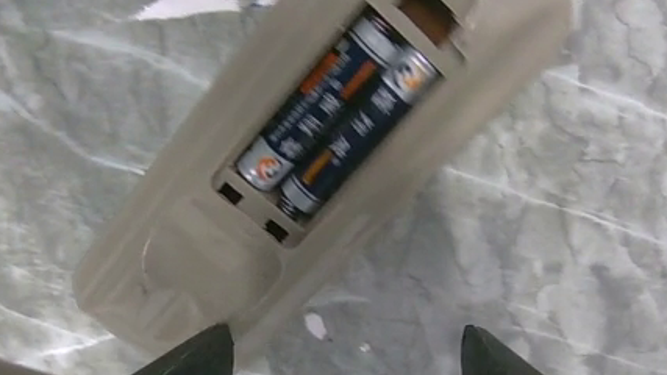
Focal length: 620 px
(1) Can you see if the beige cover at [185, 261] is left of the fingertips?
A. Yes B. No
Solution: A. Yes
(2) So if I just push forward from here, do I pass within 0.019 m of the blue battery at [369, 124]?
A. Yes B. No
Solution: B. No
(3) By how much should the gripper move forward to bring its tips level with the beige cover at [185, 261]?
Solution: 1.0 cm
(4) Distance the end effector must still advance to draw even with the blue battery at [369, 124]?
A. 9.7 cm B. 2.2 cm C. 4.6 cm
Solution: B. 2.2 cm
